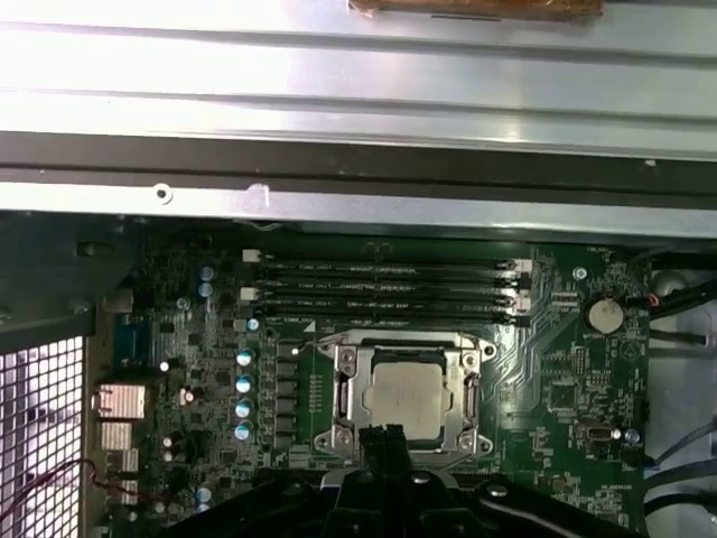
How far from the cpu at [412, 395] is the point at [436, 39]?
21.8 centimetres.
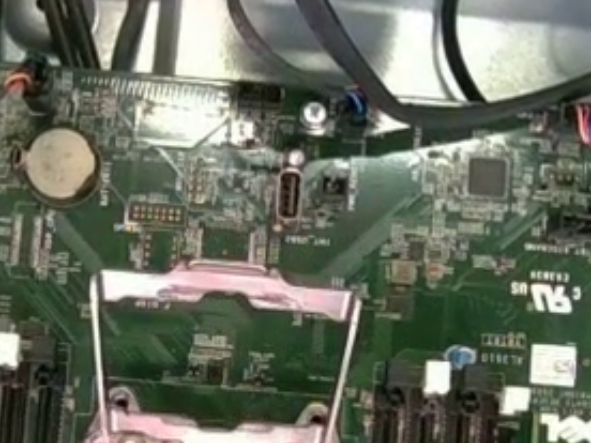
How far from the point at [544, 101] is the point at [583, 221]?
3.6 centimetres.
